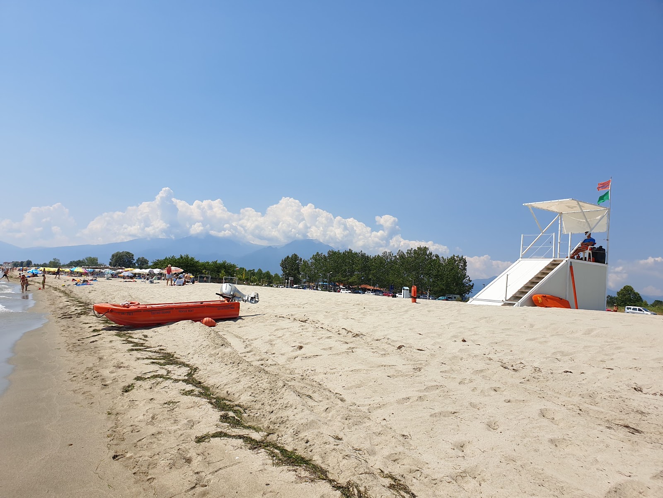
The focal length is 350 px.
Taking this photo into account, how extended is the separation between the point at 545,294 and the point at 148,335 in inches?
526

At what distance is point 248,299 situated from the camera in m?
13.4

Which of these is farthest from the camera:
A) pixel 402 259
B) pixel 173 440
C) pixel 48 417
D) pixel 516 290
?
pixel 402 259

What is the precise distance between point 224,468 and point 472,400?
116 inches

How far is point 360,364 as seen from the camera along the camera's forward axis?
581 cm

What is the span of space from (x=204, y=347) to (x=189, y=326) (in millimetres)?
2614

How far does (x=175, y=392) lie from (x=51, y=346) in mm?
6733

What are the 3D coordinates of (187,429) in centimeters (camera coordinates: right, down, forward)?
(-165, 207, 406)

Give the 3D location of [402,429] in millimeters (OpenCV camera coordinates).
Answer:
(764, 1928, 3770)

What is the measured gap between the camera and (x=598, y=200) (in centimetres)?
1638

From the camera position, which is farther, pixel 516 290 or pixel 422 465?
pixel 516 290

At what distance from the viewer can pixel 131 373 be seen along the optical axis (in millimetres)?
6477

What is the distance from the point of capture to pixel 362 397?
4.60 m

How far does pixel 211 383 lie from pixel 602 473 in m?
5.00

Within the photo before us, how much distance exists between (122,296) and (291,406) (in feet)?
77.8

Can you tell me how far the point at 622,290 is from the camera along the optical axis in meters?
51.2

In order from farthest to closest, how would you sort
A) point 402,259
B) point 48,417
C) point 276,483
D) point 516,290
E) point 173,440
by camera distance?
point 402,259, point 516,290, point 48,417, point 173,440, point 276,483

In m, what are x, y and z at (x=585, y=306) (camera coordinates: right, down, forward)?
(10.28, 2.32, 14.27)

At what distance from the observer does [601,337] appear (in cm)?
648

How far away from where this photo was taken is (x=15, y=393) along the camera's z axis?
591 cm

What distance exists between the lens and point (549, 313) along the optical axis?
28.3 feet

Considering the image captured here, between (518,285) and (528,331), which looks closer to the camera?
(528,331)

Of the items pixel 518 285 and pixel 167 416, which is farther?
pixel 518 285
